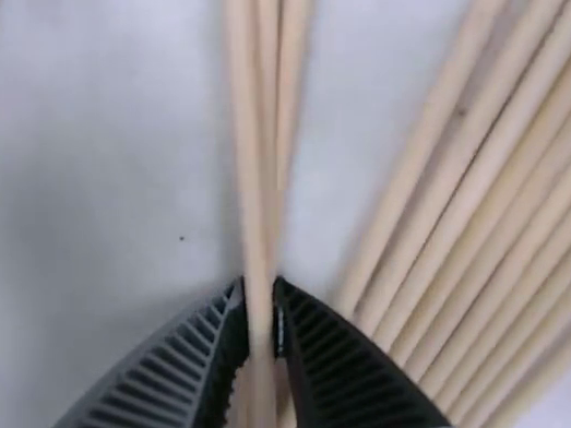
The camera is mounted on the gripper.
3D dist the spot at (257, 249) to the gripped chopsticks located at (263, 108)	3.1 cm
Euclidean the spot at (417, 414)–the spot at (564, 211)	5.8 cm
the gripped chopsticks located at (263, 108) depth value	9.9 cm
